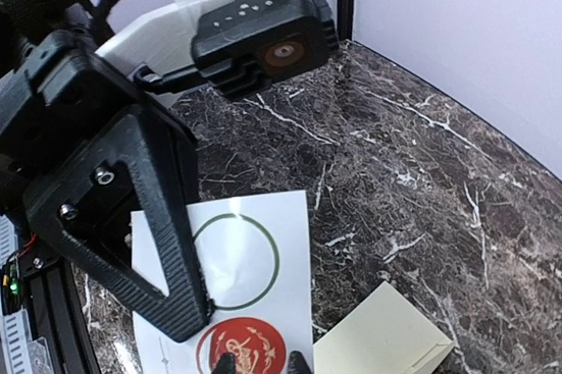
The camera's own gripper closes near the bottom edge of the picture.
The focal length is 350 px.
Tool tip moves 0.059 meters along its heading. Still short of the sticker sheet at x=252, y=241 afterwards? no
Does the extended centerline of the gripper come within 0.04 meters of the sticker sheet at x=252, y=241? yes
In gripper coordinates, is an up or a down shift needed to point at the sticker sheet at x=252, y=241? up
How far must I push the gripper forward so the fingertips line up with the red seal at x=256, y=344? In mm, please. roughly 13 millimeters
